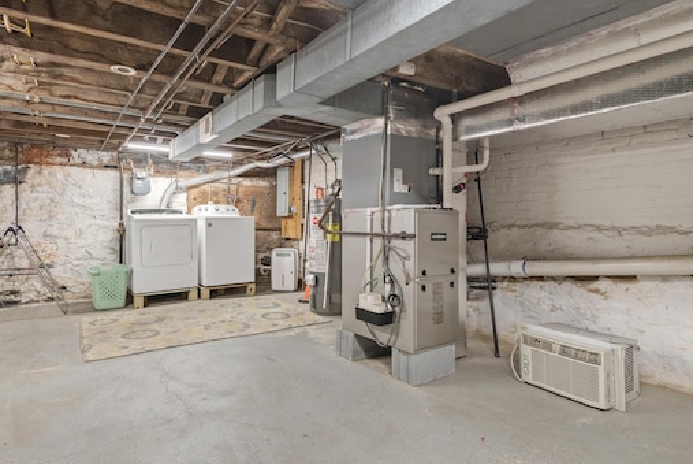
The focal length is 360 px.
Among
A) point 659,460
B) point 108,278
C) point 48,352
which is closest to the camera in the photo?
point 659,460

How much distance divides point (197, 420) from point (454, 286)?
2.06m

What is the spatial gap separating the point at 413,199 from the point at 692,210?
196cm

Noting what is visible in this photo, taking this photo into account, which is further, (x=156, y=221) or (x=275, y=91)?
(x=156, y=221)

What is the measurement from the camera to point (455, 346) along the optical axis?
10.5ft

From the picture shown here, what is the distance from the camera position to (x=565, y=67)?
7.80 ft

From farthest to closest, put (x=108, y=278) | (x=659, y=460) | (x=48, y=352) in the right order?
(x=108, y=278) > (x=48, y=352) > (x=659, y=460)

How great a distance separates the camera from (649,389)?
111 inches

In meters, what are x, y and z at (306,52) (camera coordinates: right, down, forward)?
(-0.27, -1.18, 2.33)

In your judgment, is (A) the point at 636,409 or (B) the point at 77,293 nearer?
(A) the point at 636,409

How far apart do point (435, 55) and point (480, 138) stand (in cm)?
85

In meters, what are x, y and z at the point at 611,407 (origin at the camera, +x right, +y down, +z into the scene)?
(1.67, 1.11, 2.46)

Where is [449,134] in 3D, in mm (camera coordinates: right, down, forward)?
(852, -823, 3091)

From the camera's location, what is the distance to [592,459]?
1942mm

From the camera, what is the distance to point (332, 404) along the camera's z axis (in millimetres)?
2395

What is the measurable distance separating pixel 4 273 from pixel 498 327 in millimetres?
6289

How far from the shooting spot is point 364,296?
287 centimetres

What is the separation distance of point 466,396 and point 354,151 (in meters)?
2.17

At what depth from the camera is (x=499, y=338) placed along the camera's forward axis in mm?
3812

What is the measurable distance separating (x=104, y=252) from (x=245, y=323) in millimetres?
2983

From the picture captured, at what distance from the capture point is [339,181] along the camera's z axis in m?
4.77

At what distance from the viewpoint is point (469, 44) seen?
2453 millimetres

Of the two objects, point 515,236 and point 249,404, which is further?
point 515,236
